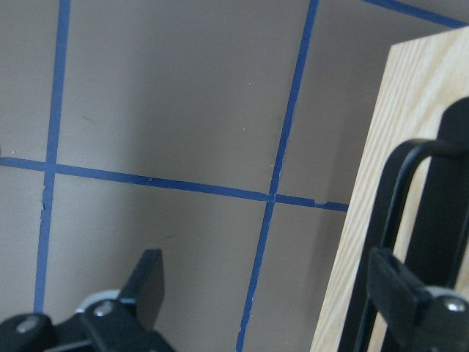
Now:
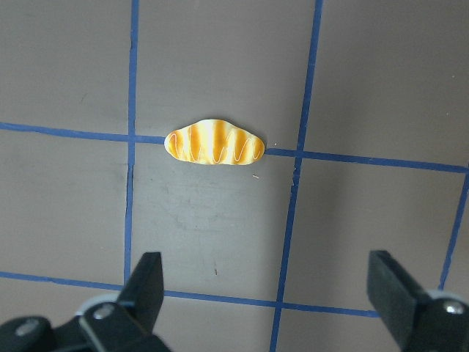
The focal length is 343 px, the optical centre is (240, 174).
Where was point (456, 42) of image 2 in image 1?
[252, 41]
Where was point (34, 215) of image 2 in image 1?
out of view
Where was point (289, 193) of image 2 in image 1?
[38, 221]
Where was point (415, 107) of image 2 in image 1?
[204, 117]
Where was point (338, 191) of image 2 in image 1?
[108, 220]
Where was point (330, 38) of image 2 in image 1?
[86, 14]
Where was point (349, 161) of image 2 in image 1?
[121, 181]
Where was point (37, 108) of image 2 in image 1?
out of view
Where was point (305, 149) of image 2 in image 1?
[58, 161]
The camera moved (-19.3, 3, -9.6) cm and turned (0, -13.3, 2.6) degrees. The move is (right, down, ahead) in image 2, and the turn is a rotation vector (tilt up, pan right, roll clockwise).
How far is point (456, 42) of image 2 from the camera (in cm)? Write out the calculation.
Same point in image 1: (252, 41)
Lens distortion: small
Without the rotation = (252, 41) rotated by (0, 13.3, -2.6) degrees = (327, 34)
Disparity in x = 327 - 456 = -129 px
Pixels from centre = 327 - 240 = 87 px
Depth = (focal length × move right - pixels from centre × move ahead) / disparity = (343 × (-19.3) - 87 × (-9.6)) / (-129) = (-6619.9 - (-835.2)) / (-129) = -5784.7 / (-129) = 44.8 cm
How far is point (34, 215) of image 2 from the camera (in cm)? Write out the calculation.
Same point in image 1: out of view, so can't triangulate
Estimated depth ≈ 52.0 cm
